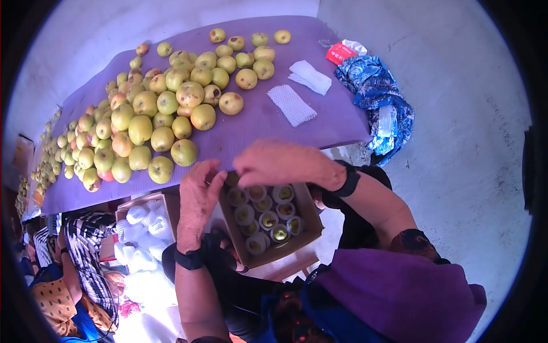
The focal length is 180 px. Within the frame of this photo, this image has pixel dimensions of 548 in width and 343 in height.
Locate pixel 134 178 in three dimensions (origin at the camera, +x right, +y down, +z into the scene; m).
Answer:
(-0.358, 0.023, 0.369)

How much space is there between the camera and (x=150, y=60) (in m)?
0.553

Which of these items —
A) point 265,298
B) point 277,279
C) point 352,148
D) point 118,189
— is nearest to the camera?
point 265,298

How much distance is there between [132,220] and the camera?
0.463 meters

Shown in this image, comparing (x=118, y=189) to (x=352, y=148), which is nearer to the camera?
(x=118, y=189)

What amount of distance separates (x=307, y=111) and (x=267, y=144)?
0.231m

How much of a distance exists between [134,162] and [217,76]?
0.313 m

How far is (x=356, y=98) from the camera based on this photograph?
445 millimetres

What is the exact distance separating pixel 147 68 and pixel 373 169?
0.893 meters

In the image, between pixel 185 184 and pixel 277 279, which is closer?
pixel 185 184

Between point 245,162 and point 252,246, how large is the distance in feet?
1.538

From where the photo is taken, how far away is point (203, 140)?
410 millimetres

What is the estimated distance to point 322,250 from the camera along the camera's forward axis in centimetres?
72.1

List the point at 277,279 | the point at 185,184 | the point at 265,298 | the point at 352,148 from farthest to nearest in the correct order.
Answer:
the point at 352,148 → the point at 277,279 → the point at 265,298 → the point at 185,184

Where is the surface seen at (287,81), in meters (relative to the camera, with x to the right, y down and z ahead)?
(0.057, -0.262, 0.474)

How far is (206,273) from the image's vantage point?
27.0cm

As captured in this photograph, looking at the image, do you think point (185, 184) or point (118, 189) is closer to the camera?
point (185, 184)

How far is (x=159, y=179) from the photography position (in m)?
0.338

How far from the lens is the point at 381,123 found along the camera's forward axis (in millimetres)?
395

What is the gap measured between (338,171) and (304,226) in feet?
1.694

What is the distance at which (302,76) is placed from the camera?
45.7 cm

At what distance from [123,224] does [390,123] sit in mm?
952

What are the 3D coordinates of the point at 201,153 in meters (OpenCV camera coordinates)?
(-0.162, -0.040, 0.399)
